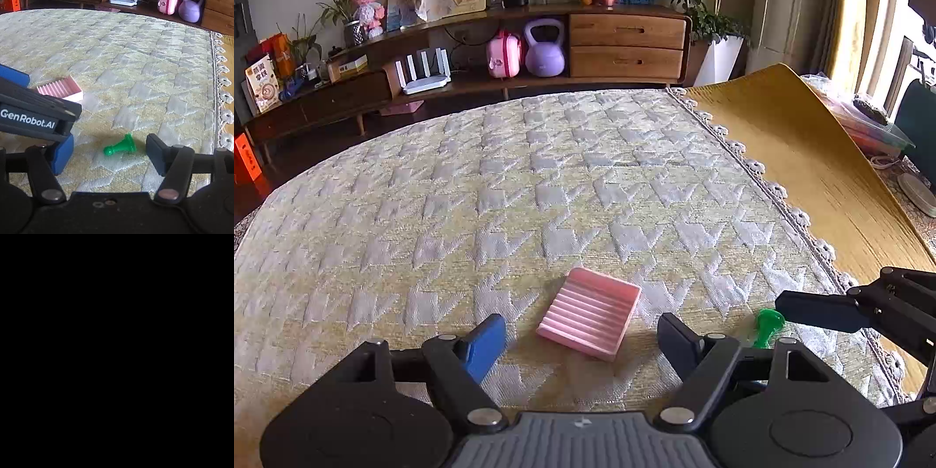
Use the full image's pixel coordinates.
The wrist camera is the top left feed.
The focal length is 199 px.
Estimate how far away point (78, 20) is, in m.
0.390
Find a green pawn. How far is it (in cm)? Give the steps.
Pixel: (121, 145)
Endpoints: (103, 153), (134, 141)
Size in the image = sqrt((134 - 103)^2 + (153 - 141)^2) = 33 px
Physical size ≈ 2.8 cm
Distance = focal length * physical size / size in the image = 199 * 2.8 / 33 = 16.9 cm
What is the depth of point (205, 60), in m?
0.285
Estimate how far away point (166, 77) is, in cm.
24.7
